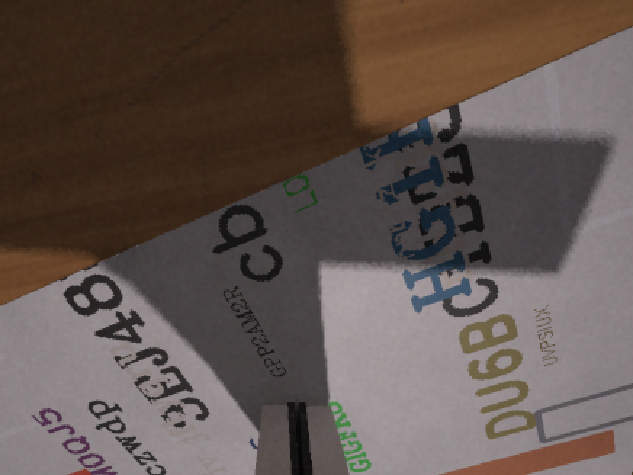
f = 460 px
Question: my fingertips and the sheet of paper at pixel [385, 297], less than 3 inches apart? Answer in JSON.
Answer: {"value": true}

